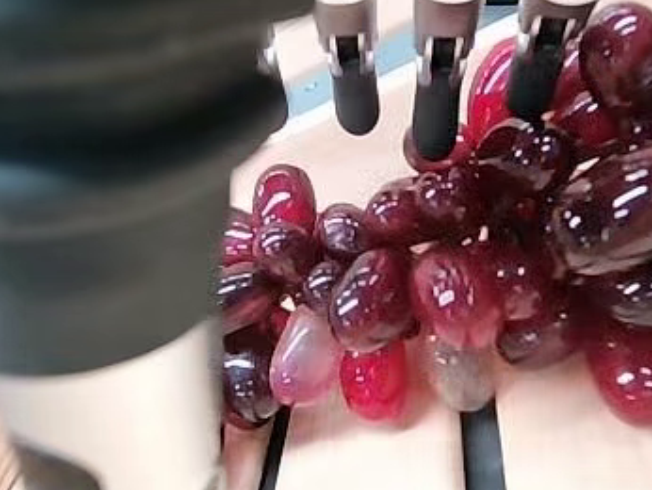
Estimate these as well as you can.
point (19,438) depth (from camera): 0.069 m
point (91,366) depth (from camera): 0.063 m
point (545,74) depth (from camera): 0.147 m
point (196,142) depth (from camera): 0.056 m
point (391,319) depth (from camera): 0.146 m
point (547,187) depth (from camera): 0.146 m
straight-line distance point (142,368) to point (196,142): 0.026 m
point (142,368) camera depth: 0.065 m
